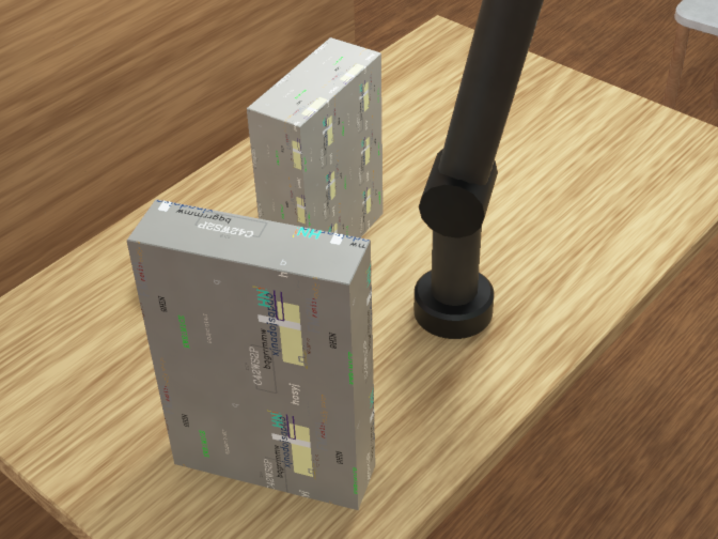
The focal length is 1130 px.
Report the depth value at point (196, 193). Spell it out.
One hundred thirty-six centimetres
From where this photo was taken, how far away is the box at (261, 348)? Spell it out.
Ninety centimetres
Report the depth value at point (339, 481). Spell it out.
Ninety-nine centimetres
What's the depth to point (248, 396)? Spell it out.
Ninety-five centimetres
